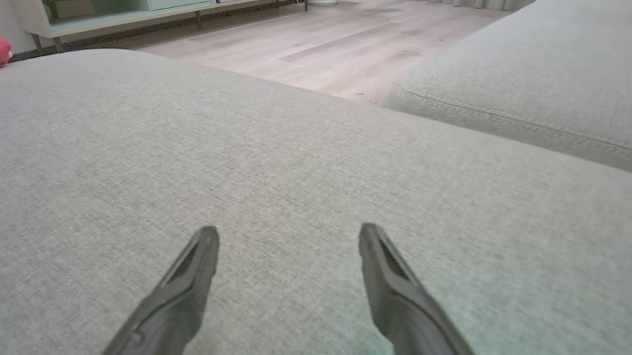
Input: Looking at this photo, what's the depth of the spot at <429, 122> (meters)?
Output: about 0.274 m
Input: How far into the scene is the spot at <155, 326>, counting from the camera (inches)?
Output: about 2.6 in
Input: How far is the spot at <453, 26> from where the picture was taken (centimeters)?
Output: about 249.2 cm
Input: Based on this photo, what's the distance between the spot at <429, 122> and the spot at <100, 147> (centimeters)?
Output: about 22.8 cm
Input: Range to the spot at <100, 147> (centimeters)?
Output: about 19.8 cm
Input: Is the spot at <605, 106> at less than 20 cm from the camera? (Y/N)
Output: N
